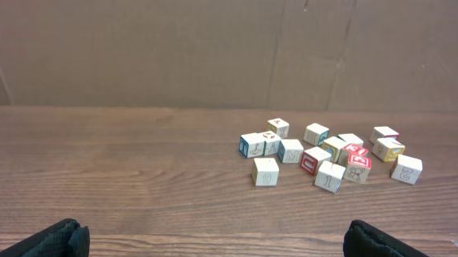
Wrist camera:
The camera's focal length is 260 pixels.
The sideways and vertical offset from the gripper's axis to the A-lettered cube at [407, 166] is 29 centimetres right and 12 centimetres down.
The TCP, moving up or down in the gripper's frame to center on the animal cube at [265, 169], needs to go 12 centimetres down.
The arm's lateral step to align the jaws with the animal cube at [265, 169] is 8 centimetres right.
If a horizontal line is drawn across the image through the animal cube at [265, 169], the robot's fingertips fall below it.
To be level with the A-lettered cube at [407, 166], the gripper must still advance 25 centimetres.
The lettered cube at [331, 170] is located 32 centimetres from the end effector's fingertips.
